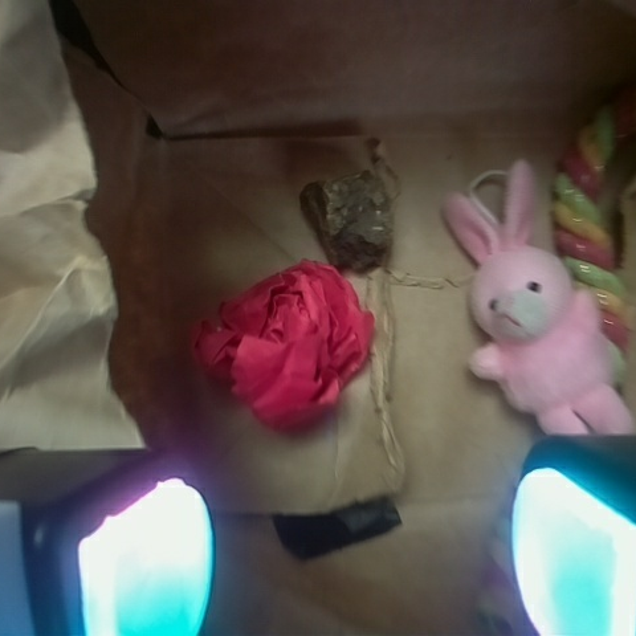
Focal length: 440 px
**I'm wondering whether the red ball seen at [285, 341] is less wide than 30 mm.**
no

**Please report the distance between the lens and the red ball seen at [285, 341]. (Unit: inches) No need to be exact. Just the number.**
5

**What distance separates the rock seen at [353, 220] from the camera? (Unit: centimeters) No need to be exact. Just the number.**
15

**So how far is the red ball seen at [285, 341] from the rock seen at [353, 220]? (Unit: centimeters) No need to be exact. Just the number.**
5

